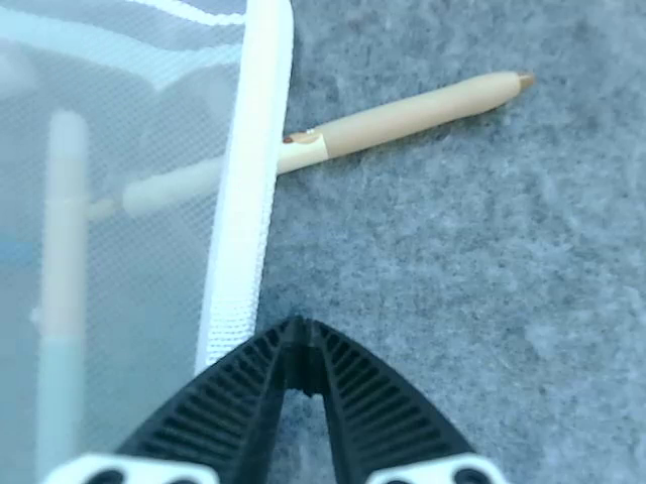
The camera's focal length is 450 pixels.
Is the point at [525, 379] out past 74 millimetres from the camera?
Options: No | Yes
Yes
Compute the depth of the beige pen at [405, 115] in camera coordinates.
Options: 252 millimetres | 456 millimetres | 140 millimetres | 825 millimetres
140 millimetres
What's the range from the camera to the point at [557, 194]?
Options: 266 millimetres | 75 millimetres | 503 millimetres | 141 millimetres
141 millimetres
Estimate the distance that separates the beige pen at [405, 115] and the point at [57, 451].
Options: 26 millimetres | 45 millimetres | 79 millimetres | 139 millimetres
139 millimetres
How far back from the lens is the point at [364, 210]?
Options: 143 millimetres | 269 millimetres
143 millimetres
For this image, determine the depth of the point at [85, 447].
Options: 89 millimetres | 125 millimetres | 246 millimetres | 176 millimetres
125 millimetres
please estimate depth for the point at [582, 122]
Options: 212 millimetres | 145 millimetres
145 millimetres
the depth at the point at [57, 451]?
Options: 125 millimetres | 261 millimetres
125 millimetres
